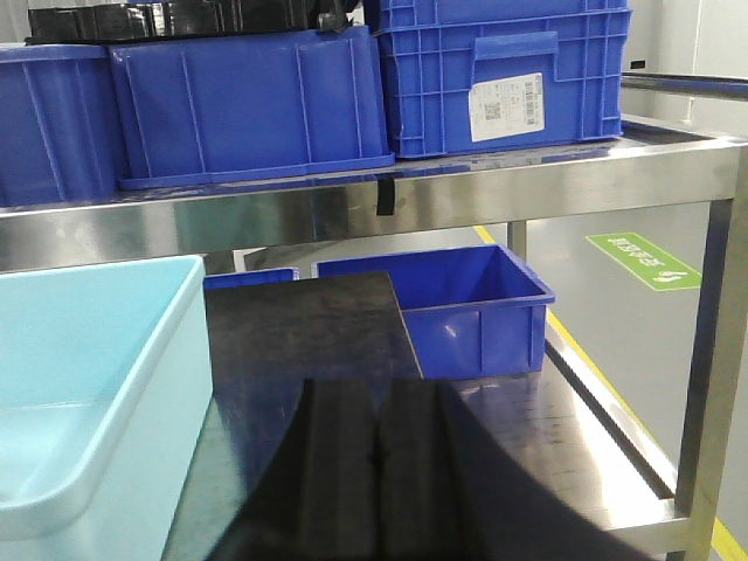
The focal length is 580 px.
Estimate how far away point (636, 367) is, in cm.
209.6
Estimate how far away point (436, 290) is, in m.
1.412
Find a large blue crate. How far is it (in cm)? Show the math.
Position in the image: (219, 110)
Edges: (122, 117), (382, 96)
Apparent size = sqrt((382 - 122)^2 + (117 - 96)^2) = 261 px
Actual size: about 32.6 cm
Depth = focal length * actual size / apparent size = 580 * 32.6 / 261 = 72.4 cm
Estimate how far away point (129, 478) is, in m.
0.241
